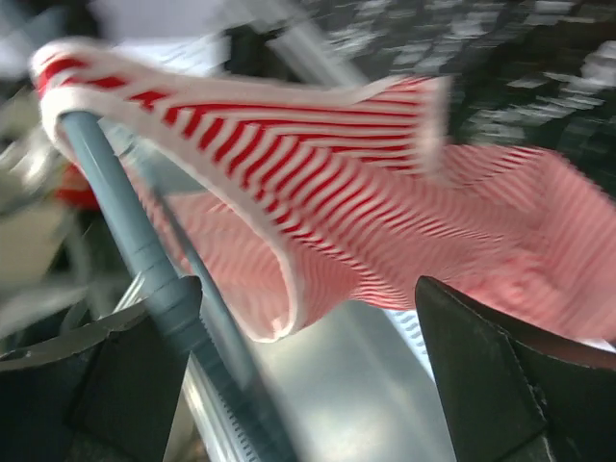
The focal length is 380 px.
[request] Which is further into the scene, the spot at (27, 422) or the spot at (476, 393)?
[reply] the spot at (476, 393)
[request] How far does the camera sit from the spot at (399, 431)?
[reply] about 0.474 meters
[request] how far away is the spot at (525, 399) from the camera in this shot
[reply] about 0.073 meters
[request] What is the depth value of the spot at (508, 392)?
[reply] about 0.079 meters
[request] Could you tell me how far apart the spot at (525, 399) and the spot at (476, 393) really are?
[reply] about 0.023 meters
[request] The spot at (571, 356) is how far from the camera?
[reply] about 0.068 meters
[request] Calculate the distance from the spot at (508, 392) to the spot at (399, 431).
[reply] about 0.456 meters
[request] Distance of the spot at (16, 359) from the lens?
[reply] about 0.071 meters
